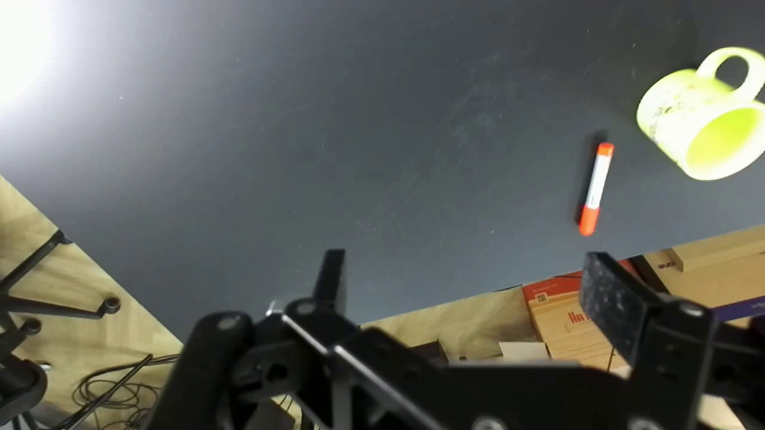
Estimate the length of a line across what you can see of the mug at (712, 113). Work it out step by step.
Real span ≈ 12.1 cm
Opposite edges: (690, 69), (741, 169)
Span in pixels = √((741 - 690)² + (169 - 69)²) = 112 px
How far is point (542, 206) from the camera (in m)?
0.602
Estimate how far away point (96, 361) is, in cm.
201.8
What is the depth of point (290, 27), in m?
0.445
